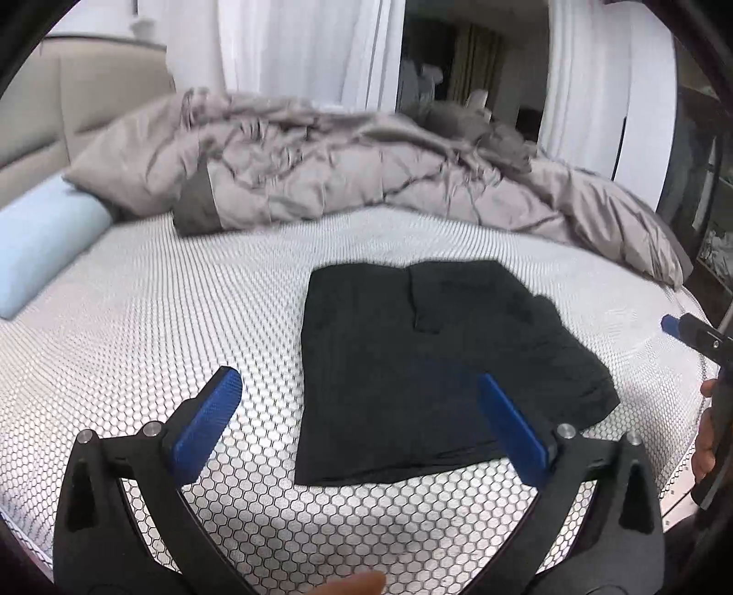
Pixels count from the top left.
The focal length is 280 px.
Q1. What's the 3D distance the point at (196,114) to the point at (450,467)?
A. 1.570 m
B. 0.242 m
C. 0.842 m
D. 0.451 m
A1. C

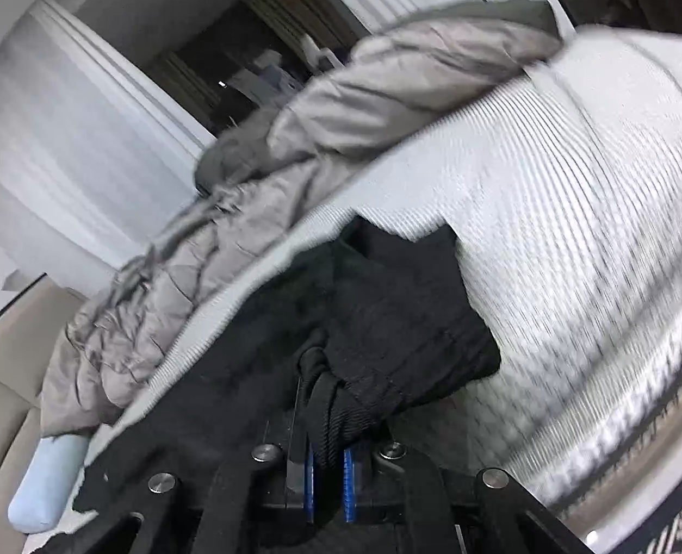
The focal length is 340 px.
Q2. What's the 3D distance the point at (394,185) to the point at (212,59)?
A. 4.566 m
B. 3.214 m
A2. A

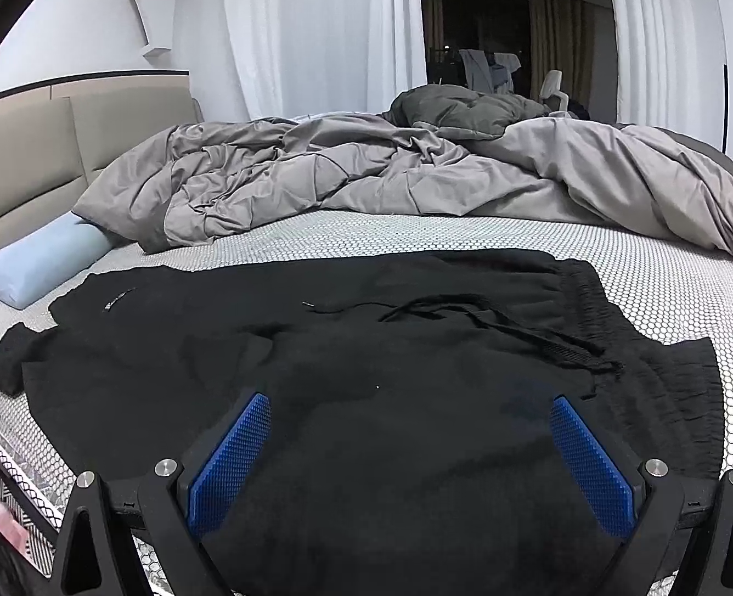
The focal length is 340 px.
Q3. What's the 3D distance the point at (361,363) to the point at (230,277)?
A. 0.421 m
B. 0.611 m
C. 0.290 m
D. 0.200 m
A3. C

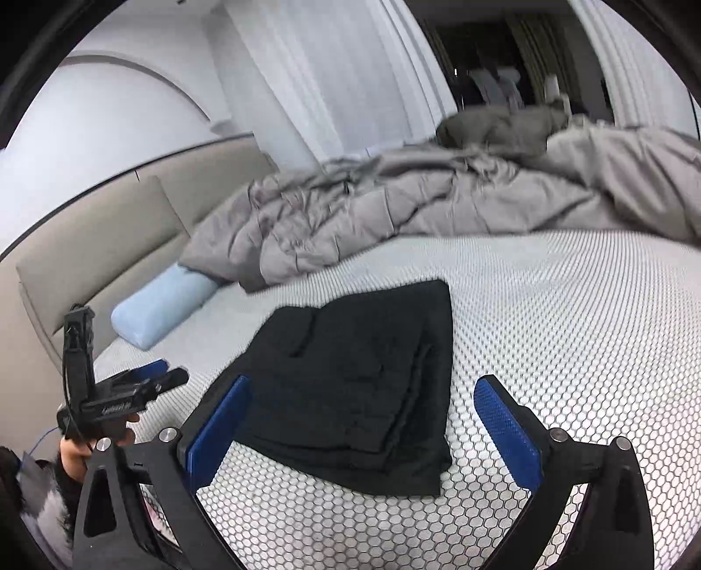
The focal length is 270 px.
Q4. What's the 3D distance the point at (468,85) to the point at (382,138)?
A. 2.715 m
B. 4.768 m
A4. A

